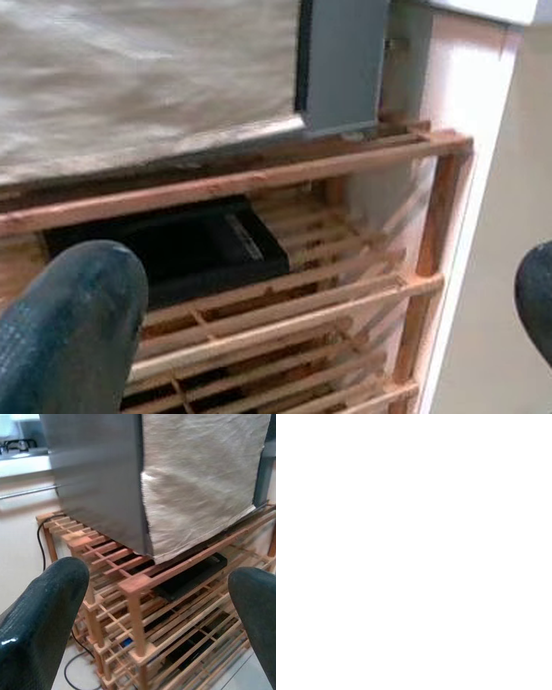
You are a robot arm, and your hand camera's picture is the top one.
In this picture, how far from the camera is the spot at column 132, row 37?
44.4 centimetres
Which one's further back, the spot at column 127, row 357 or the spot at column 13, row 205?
The spot at column 13, row 205
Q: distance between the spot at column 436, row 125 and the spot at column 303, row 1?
27.5 centimetres
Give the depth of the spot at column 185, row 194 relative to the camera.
50.8 centimetres
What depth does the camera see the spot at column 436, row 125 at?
70.4 centimetres
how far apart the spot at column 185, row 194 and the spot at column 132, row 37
13.5 centimetres
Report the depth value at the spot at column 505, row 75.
61.0 centimetres
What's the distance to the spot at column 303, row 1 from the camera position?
50.0 centimetres
